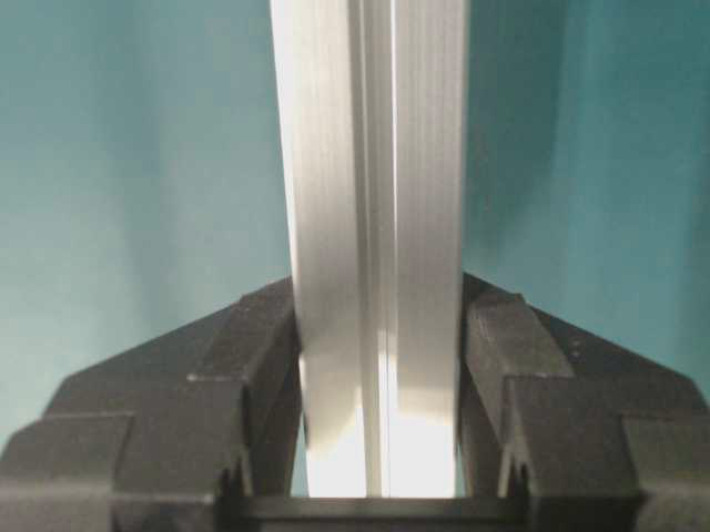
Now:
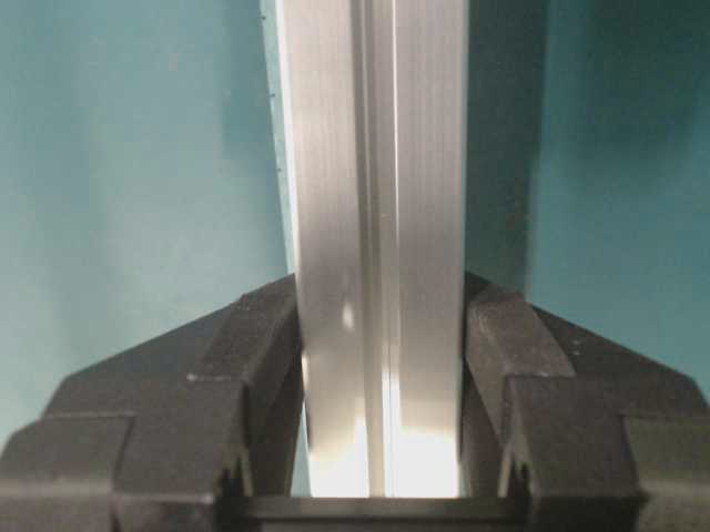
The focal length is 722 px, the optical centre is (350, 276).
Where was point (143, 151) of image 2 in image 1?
[198, 114]
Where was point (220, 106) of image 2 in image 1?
[256, 80]
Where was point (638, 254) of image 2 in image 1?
[570, 192]
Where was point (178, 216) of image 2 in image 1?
[222, 164]
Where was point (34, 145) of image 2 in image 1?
[117, 110]
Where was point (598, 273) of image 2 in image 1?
[540, 207]
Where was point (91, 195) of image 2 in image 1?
[158, 148]
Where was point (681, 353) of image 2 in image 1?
[606, 270]
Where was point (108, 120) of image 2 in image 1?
[172, 91]
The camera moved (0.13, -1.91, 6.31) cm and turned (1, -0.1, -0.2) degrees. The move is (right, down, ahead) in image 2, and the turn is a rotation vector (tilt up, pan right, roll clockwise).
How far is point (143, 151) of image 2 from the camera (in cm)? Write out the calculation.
Match in image 1: (198, 114)
Lens distortion: small
Corrected for the turn = (198, 114) rotated by (-1, 0.1, 0.2) degrees = (200, 127)
Disparity in x = 200 - 143 = 57 px
Pixels from centre = 200 - 350 = -150 px
Depth = (focal length * move right - pixels from centre * move ahead) / disparity = (722 * 0.13 - (-150) * 6.31) / 57 = (93.86 - (-946.5)) / 57 = 1040.36 / 57 = 18.3 cm
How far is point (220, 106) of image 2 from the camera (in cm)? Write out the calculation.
Match in image 1: (256, 80)
Lens distortion: small
Corrected for the turn = (256, 80) rotated by (-1, 0.1, 0.2) degrees = (258, 93)
Disparity in x = 258 - 220 = 38 px
Pixels from centre = 258 - 350 = -92 px
Depth = (focal length * move right - pixels from centre * move ahead) / disparity = (722 * 0.13 - (-92) * 6.31) / 38 = (93.86 - (-580.52)) / 38 = 674.38 / 38 = 17.7 cm
